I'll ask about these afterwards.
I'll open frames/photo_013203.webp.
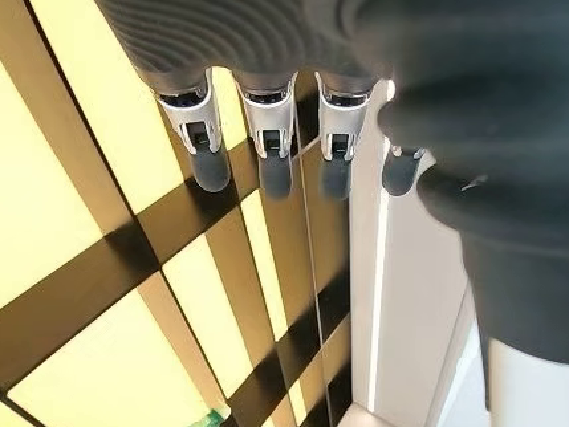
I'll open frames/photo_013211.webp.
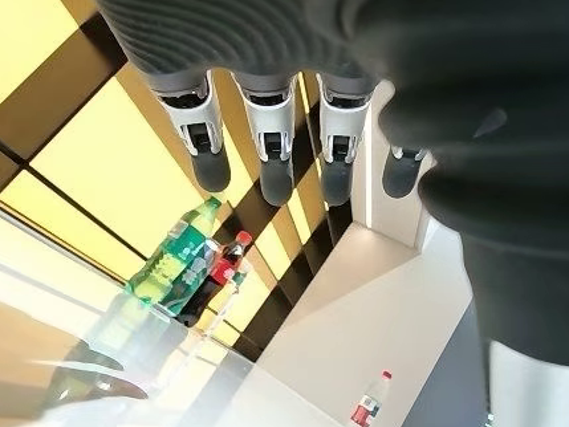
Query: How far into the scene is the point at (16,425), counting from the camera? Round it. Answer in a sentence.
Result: Its depth is about 13 cm.
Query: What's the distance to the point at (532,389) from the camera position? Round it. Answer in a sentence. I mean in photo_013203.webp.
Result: The depth is 8 cm.
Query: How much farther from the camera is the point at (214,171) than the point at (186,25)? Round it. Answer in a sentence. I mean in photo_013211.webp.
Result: It's 9 cm deeper.
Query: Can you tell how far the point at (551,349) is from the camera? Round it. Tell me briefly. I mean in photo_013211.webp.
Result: Close to 7 cm.
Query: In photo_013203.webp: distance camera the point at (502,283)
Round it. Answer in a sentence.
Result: It's roughly 7 cm from the lens.
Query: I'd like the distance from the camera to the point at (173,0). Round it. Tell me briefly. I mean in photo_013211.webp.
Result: Around 8 cm.
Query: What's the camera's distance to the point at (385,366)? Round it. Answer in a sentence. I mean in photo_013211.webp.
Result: The depth is 122 cm.
